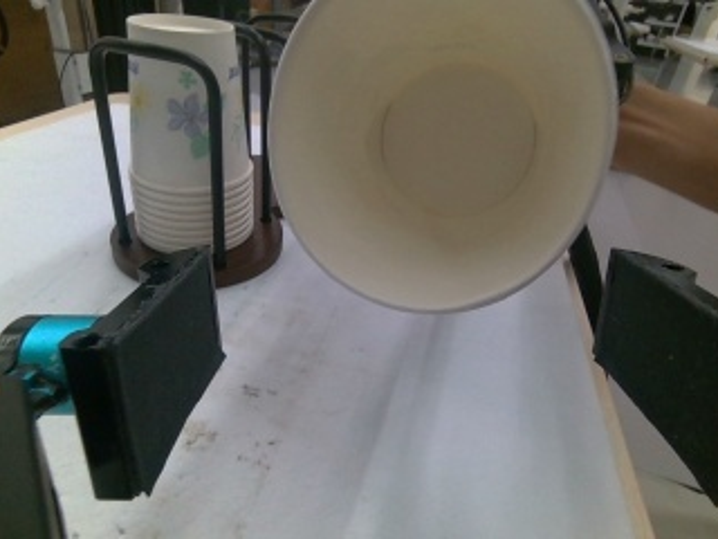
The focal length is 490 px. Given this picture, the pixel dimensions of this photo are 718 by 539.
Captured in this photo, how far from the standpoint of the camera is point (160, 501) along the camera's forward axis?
0.575 feet

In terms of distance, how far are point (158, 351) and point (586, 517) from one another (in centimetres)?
18.2

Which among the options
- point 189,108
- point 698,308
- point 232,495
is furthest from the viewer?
point 189,108

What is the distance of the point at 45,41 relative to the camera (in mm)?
2208

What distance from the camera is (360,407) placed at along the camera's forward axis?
0.224 meters

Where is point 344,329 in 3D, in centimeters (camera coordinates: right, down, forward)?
(-0.8, 3.3, 27.3)

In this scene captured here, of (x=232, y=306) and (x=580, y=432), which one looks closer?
(x=580, y=432)

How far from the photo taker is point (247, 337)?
0.845 feet

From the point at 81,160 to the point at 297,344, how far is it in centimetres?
30.6

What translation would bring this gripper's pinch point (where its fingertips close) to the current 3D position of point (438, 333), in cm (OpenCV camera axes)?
(3.5, 2.9, 16.4)

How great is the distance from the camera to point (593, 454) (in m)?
0.215

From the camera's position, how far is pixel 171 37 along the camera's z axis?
235mm

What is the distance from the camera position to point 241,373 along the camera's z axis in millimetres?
235

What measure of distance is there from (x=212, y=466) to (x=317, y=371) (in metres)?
0.068

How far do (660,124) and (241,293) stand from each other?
30.0 centimetres

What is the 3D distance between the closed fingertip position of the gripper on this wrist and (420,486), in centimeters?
11.2

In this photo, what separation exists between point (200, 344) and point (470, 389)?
17.4cm

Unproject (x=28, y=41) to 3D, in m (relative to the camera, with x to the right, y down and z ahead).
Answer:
(-1.466, -1.009, 2.155)

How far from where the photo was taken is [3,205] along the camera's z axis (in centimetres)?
34.6

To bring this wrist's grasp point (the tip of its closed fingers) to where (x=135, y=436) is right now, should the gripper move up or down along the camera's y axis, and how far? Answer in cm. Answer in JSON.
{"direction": "down", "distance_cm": 1.8}

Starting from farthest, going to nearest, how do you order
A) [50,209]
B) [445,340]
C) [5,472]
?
[50,209] > [445,340] > [5,472]

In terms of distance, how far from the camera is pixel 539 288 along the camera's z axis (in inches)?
13.14

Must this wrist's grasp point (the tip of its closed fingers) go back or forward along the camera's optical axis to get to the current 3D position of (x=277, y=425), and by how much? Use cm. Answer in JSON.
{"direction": "forward", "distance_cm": 9.7}

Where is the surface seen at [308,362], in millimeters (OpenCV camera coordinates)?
(-25, 47, 246)

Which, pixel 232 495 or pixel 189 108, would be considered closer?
pixel 232 495

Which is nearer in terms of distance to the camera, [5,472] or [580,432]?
[5,472]

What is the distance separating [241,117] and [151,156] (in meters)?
0.054
